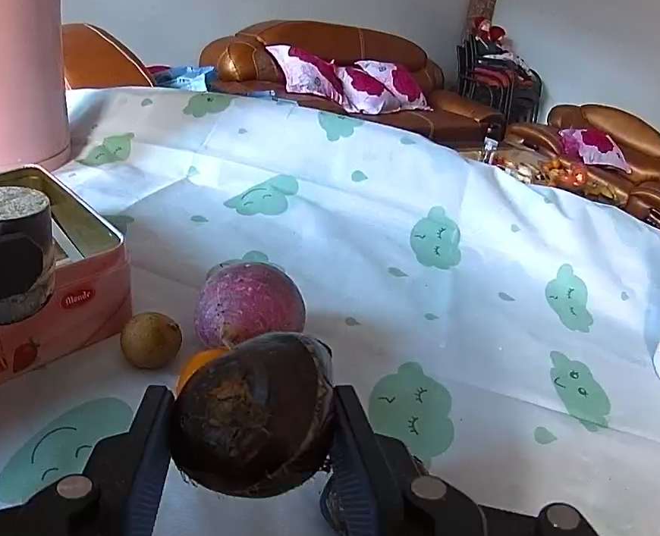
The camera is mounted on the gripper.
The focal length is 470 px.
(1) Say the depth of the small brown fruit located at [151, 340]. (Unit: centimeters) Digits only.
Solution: 20
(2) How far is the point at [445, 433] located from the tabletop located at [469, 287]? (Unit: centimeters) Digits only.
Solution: 15
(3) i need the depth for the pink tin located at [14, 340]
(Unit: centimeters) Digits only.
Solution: 17
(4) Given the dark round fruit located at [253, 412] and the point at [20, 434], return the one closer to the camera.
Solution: dark round fruit located at [253, 412]
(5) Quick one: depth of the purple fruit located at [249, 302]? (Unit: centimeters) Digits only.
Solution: 20
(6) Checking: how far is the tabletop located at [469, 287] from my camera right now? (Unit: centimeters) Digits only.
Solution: 33
